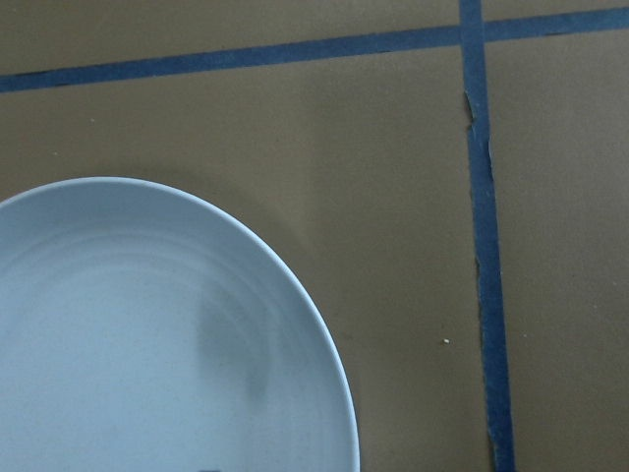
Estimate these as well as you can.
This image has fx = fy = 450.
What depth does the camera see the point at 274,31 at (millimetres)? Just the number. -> 225
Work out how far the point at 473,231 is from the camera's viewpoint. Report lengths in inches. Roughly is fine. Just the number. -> 8
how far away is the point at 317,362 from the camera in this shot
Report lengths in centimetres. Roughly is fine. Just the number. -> 19
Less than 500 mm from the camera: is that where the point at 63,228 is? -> Yes.
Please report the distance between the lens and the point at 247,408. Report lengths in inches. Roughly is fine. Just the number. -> 8
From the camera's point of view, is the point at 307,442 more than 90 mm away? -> Yes.
